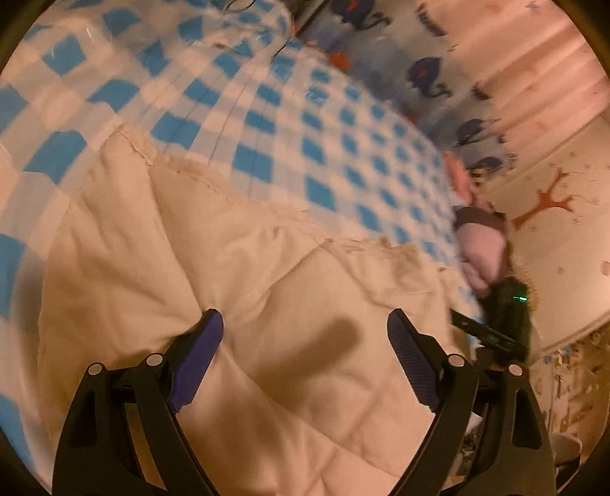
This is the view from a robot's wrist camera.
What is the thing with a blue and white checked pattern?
A checkered sheet covering a bed
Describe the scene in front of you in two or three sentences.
I'm looking down at a rumpled cream-coloured cloth lying on a blue and white checked sheet, with my two gripper fingers reaching in from the bottom. Behind it hangs a pale curtain with dark animal-like shapes on it. On the right there is a pale wall with an orange-brown branching decoration, and a black device with a small green light.
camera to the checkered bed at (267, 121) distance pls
Roughly 35.6 centimetres.
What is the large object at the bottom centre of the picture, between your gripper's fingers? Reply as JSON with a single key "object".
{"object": "cream-coloured cloth"}
